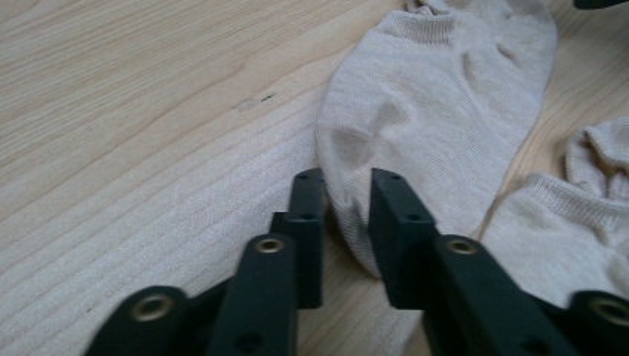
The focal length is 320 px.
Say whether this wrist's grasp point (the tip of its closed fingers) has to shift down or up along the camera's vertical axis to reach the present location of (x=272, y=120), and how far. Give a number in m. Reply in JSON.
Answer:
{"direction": "up", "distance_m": 0.031}

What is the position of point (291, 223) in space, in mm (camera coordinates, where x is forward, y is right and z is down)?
(73, -5, 10)

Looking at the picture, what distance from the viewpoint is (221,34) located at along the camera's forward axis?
15.2 centimetres

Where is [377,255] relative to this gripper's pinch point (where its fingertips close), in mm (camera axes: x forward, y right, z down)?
(-28, 7, 13)

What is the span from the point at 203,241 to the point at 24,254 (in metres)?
0.055

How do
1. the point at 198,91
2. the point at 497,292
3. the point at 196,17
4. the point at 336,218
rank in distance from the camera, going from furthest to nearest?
the point at 196,17, the point at 198,91, the point at 336,218, the point at 497,292

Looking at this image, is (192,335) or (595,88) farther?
(595,88)

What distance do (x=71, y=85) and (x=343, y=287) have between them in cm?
13.4

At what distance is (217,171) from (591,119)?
0.564ft

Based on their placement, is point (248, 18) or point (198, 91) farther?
point (248, 18)

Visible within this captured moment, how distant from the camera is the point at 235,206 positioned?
0.114m

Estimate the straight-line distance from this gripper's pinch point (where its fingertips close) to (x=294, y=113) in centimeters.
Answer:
4.5

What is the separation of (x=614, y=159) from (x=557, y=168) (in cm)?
1.8

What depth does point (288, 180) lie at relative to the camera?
0.398 feet

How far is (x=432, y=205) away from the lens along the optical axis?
0.328ft

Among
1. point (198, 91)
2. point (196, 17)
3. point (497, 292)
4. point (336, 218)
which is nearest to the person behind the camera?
point (497, 292)

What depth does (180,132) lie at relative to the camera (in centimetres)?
12.6

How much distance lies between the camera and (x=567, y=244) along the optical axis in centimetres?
11.4

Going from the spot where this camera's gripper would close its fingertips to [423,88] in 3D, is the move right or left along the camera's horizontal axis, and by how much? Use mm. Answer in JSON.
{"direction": "right", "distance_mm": 32}

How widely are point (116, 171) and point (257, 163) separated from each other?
5.0 cm

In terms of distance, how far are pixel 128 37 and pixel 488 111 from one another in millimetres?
163

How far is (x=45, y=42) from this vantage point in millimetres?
139

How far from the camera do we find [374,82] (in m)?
0.124

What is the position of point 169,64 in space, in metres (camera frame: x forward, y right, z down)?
(0.141, -0.064, -0.050)

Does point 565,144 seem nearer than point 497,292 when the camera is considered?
No

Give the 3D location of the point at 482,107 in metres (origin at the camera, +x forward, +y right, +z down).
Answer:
(0.135, 0.071, -0.030)

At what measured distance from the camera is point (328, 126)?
102 mm
